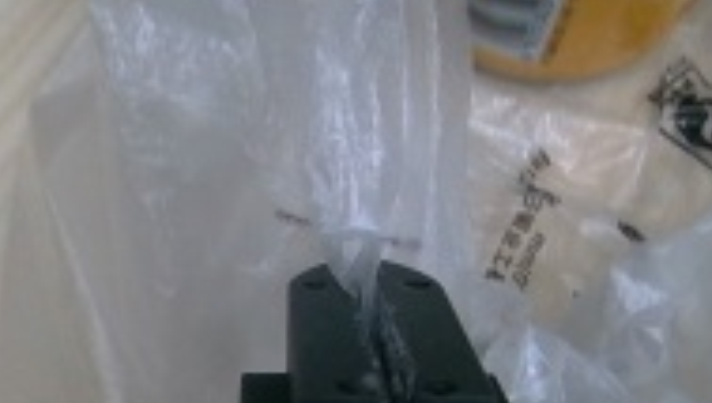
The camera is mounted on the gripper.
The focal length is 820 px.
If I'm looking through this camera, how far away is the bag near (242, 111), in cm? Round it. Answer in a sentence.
The camera is separated from the bag near (242, 111) by 13 centimetres.
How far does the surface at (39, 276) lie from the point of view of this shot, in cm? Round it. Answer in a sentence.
Looking through the camera, the surface at (39, 276) is about 14 centimetres away.
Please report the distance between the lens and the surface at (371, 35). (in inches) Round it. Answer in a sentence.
Measured from the camera, the surface at (371, 35) is 5 inches away.
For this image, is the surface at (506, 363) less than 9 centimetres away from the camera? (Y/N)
N.
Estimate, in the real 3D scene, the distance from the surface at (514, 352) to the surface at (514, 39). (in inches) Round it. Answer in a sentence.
Measured in 3D, the distance from the surface at (514, 352) to the surface at (514, 39) is 2 inches.
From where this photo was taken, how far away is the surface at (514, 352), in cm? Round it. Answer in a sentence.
The camera is separated from the surface at (514, 352) by 12 centimetres.
